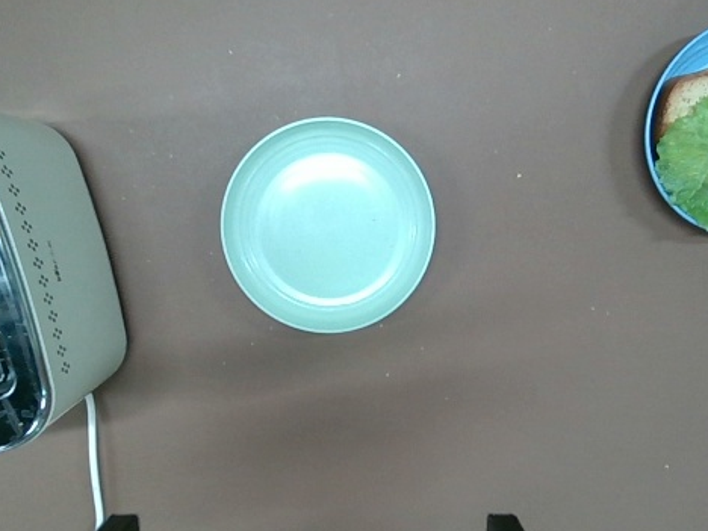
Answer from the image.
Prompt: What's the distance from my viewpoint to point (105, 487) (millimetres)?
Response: 591 mm

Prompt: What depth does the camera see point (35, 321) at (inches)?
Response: 15.7 in

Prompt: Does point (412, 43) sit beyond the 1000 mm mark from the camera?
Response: no

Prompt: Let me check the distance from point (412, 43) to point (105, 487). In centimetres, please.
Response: 53.6 cm

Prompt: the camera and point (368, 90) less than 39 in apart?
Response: yes

